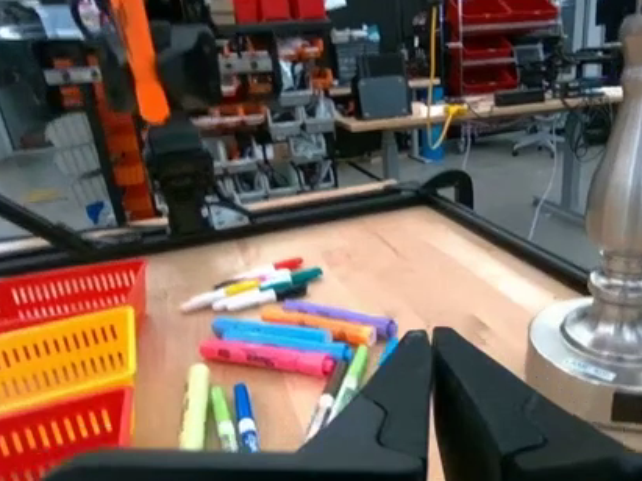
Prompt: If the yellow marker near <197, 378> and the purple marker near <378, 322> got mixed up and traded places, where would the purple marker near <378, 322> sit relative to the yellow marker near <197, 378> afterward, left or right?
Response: Left

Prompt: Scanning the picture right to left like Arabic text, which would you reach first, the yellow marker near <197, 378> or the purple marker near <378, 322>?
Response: The purple marker

